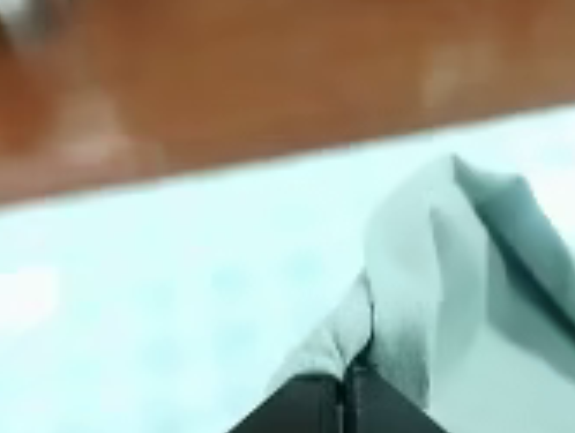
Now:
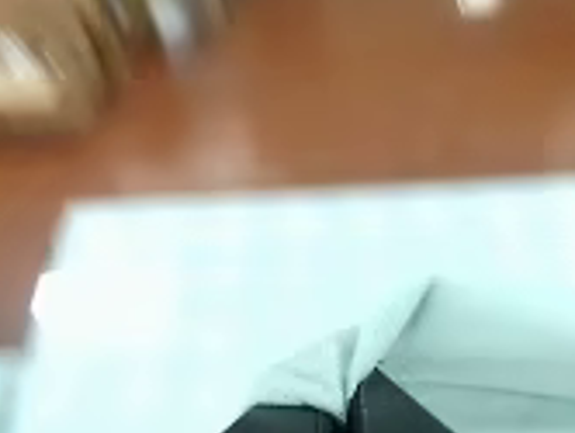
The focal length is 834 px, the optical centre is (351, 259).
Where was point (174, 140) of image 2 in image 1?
[37, 130]
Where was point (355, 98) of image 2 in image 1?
[222, 64]
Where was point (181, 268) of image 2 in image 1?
[65, 266]
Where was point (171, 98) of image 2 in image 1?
[26, 86]
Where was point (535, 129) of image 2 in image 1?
[409, 77]
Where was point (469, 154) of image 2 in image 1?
[347, 109]
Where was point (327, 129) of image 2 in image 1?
[198, 101]
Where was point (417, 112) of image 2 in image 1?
[289, 72]
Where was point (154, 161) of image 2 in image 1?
[17, 155]
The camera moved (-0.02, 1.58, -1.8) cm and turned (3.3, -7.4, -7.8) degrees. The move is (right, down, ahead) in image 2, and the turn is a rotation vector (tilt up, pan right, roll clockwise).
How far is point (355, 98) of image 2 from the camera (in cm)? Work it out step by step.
Match in image 1: (222, 64)
Lens distortion: small
Without the rotation = (222, 64) rotated by (-3.3, 7.4, 7.8) degrees = (355, 107)
Disparity in y = 107 - 98 = 9 px, too small to triangulate
Estimated depth: about 104.4 cm
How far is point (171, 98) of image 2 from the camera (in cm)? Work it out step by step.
Match in image 1: (26, 86)
Lens distortion: small
Without the rotation = (26, 86) rotated by (-3.3, 7.4, 7.8) degrees = (169, 108)
Disparity in y = 108 - 98 = 10 px
Pixels from centre = 108 - 259 = -151 px
Depth = (focal length * move down - pixels from centre * move ahead) / disparity = (834 * 1.58 - (-151) * (-1.8)) / 10 = (1317.72 - 271.8) / 10 = 1045.92 / 10 = 104.6 cm
